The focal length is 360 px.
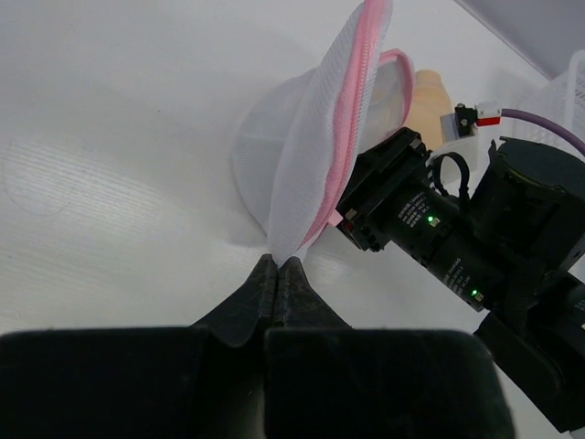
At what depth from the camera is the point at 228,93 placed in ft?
1.228

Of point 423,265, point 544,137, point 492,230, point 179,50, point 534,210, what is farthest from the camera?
point 544,137

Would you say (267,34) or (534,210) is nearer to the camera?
(534,210)

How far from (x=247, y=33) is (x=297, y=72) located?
6.8 centimetres

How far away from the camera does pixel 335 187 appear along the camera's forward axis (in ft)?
0.433

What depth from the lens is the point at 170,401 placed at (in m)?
0.031

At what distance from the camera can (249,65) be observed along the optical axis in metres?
0.386

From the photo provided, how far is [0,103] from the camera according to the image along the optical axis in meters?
0.292

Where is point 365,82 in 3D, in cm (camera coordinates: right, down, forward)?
(2.5, -5.0, 12.5)

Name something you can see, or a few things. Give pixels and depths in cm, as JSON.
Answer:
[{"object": "laundry bag", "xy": [301, 165], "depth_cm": 13.9}, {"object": "bra", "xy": [322, 137], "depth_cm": 12.9}]

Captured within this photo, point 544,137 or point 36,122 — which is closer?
point 36,122

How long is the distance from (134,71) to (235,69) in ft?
0.329

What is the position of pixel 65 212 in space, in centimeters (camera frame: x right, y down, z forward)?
(-19.8, -1.0, 30.6)

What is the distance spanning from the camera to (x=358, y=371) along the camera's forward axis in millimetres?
31

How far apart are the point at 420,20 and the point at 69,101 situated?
1.486ft

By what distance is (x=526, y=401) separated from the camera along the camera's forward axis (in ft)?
1.706

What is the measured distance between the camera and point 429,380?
3.1cm

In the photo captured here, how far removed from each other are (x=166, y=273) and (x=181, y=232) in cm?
4.0
